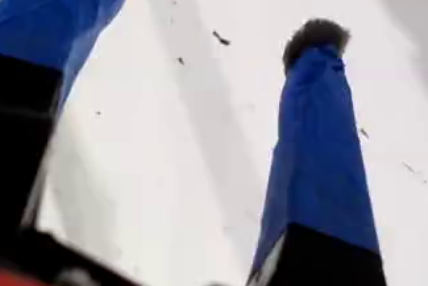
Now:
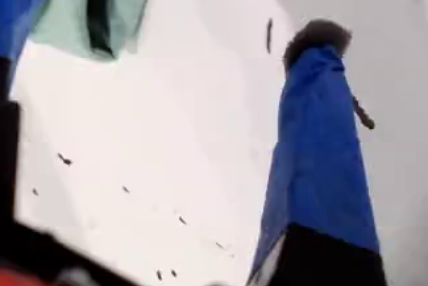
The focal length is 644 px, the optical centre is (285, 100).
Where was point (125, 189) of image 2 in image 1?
hidden
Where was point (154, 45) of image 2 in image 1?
out of view
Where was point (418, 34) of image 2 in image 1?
out of view
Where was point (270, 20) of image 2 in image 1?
out of view
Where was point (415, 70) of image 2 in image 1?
out of view
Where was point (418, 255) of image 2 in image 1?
out of view
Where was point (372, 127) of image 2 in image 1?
out of view
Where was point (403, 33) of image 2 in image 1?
out of view
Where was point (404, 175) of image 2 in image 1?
out of view
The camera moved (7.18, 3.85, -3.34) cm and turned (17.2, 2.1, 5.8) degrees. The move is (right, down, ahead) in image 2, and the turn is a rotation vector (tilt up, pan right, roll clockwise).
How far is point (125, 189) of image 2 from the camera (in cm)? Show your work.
Match in image 1: hidden, so can't triangulate
Estimated depth ≈ 29.9 cm
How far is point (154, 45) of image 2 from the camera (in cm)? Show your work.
Match in image 1: out of view, so can't triangulate
Estimated depth ≈ 27.8 cm
